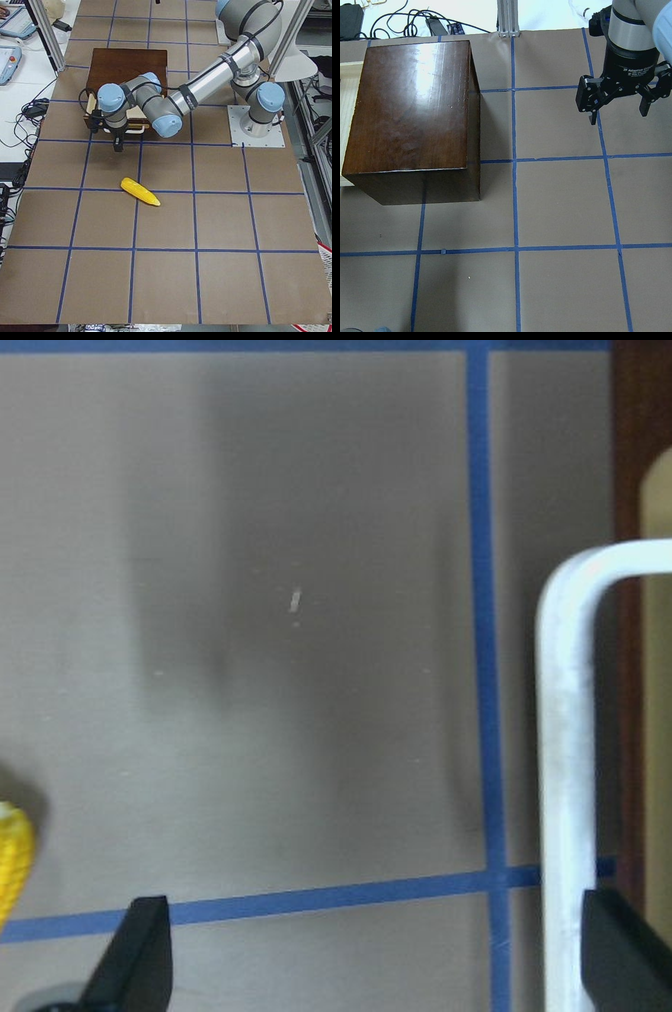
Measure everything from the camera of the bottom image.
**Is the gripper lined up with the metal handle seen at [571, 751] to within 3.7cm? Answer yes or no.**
No.

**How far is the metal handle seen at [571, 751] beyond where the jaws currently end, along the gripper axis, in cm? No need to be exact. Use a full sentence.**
The metal handle seen at [571, 751] lies ahead of the gripper tips, along the gripper axis, by 4cm.

